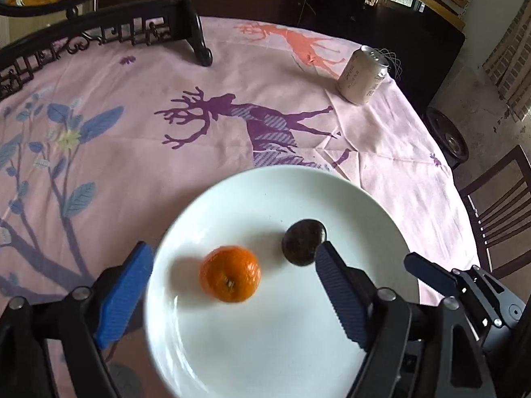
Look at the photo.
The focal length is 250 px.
In reality, the orange mandarin is 46 millimeters wide.
The beige drink can lies at roughly 321 millimeters from the camera.
When the orange mandarin and the dark purple fruit are compared by distance to the camera, the closer is the orange mandarin.
The 3D distance between the dark purple fruit at pixel (304,242) and the beige drink can at pixel (363,74) comes to 282 millimeters.
